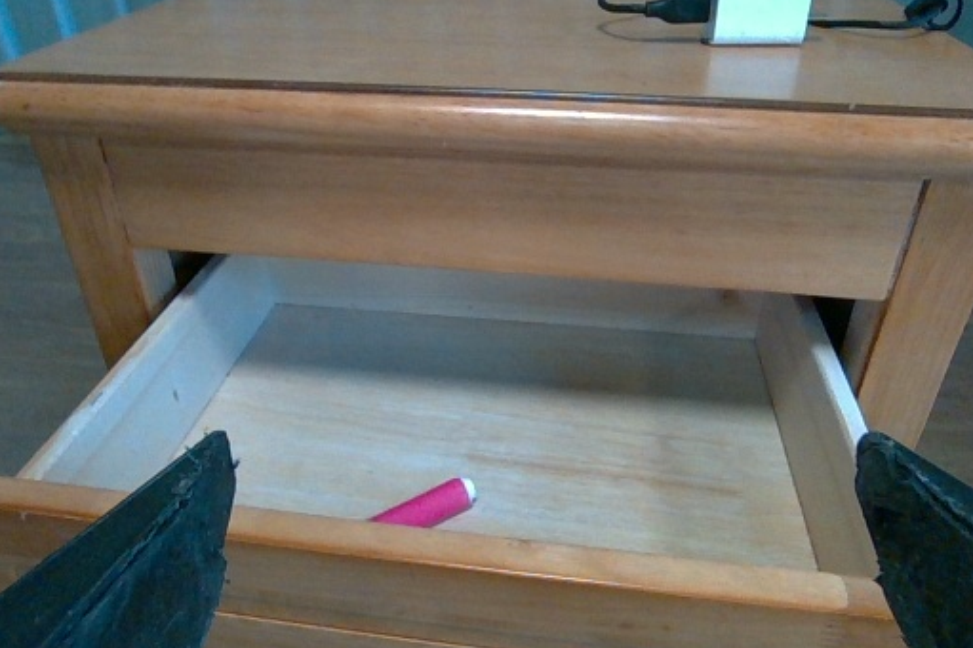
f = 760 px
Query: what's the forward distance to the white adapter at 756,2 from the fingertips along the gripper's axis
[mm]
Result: 297 millimetres.
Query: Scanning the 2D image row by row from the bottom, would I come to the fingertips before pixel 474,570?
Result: No.
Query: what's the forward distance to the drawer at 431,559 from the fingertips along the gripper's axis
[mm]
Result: 78 millimetres.
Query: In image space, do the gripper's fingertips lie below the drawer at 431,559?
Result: No.
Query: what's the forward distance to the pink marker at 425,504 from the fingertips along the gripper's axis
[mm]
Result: 186 millimetres.
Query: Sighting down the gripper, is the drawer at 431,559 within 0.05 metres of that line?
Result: no
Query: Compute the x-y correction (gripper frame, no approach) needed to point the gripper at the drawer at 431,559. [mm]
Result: Go 20 millimetres left and 115 millimetres down.
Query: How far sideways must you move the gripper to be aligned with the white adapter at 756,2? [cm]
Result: 12.6 centimetres right, roughly.
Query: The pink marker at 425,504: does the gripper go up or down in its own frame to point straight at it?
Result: The gripper should go down.
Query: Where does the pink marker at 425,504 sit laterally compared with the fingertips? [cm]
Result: Should be 3.0 centimetres left.
